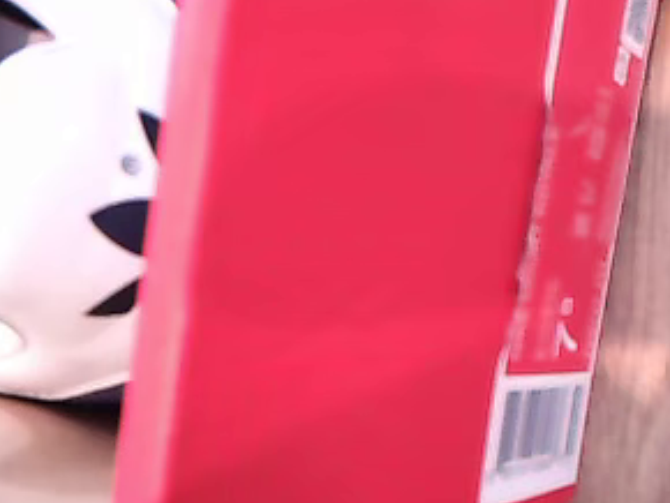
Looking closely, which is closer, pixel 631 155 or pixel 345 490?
pixel 345 490

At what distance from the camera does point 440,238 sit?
0.126 m

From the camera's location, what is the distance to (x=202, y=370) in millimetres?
92

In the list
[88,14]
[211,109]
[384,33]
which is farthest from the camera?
[88,14]

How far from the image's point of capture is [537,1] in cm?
13.8

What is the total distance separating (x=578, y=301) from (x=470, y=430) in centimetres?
4.0

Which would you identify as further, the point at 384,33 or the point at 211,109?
the point at 384,33

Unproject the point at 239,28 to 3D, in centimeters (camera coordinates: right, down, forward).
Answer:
(-0.8, -1.9, 9.2)

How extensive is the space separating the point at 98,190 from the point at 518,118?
2.20 inches

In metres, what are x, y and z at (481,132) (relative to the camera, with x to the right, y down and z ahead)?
(0.018, -0.014, 0.131)

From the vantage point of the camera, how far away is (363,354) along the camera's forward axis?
0.114m

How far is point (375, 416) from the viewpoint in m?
0.117

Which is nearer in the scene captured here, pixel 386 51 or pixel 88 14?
pixel 386 51

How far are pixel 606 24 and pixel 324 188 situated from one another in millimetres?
74

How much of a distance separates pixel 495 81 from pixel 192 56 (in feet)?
0.174

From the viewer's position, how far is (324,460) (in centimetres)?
10.9

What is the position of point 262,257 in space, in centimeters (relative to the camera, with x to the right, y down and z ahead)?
(-0.7, 0.1, 9.8)

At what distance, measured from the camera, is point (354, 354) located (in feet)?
0.368

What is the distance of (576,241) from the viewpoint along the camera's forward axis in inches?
6.46

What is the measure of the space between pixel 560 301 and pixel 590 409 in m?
0.034

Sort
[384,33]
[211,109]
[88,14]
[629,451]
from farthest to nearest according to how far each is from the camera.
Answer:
[629,451], [88,14], [384,33], [211,109]

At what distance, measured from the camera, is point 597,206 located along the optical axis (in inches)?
6.72
